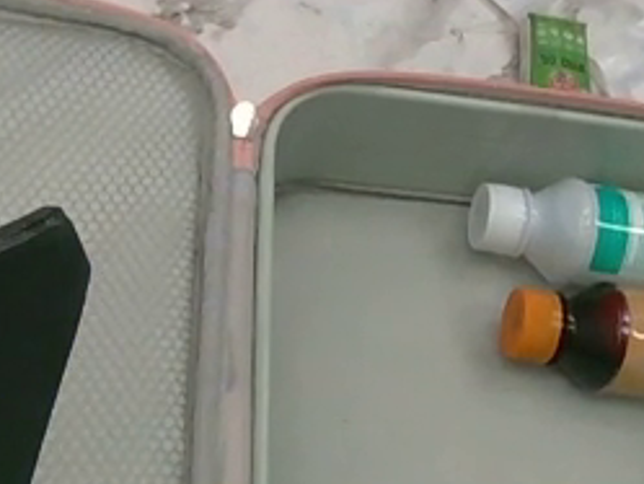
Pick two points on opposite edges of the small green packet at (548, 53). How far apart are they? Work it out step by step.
Real size: about 3.5 cm
Endpoints: (521, 53), (588, 53)
Apparent size = 588 - 521 = 67 px
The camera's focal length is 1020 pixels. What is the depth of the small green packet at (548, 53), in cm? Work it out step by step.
Depth = focal length * real size / apparent size = 1020 * 3.5 / 67 = 53.3 cm
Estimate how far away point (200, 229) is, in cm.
32.2
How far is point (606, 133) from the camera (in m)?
0.42
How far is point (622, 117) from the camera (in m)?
0.42
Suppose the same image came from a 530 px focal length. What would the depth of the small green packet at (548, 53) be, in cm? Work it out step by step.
Depth = focal length * real size / apparent size = 530 * 3.5 / 67 = 27.7 cm
